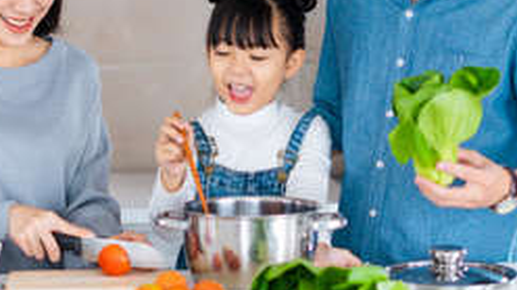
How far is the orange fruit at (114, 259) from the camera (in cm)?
164.3
